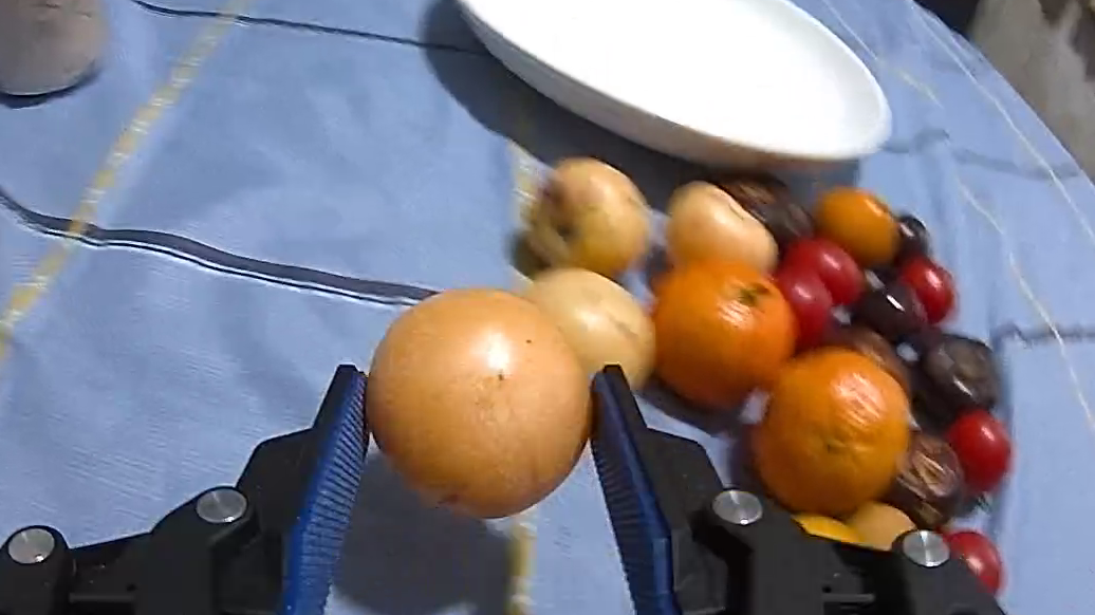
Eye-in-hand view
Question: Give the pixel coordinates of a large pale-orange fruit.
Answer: column 479, row 401

